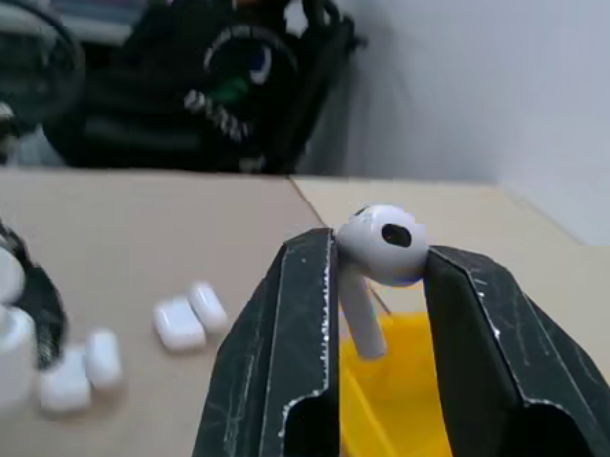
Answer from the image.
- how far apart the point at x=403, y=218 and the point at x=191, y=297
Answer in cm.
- Somewhere around 38.3 cm.
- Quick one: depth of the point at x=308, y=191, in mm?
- Around 773 mm.
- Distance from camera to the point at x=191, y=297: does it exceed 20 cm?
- Yep.
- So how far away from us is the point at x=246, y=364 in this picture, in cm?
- About 6.3 cm.
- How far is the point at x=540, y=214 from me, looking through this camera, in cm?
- It's 82.7 cm away.
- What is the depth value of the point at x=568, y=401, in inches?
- Approximately 2.3 in.
